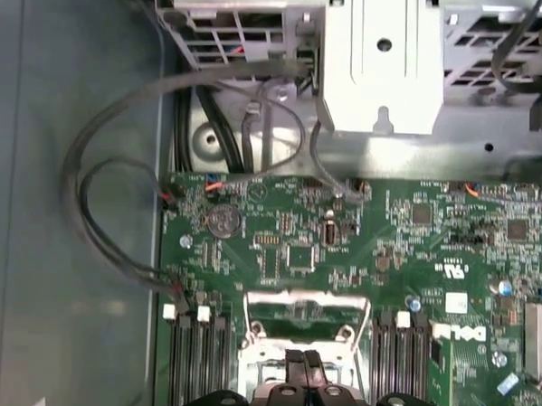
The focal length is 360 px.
1. Which is at a greater distance from the camera, the metal drive cage at [378, 57] or the spot at pixel [531, 192]?
I'd go with the spot at pixel [531, 192].
2. From the camera, how far is the spot at pixel [328, 205]? No need to be exact.
The depth is 22 centimetres.
3. Is the spot at pixel [232, 96] farther from the camera than the spot at pixel [25, 364]? Write 1 for yes and 0 for no.
1
4. Checking: how far is the spot at pixel [364, 186] from my camera right now? No need to be exact.
22 centimetres from the camera.
5. need distance the metal drive cage at [378, 57] to the spot at pixel [269, 303]
No need to be exact.
My estimate is 15 centimetres.
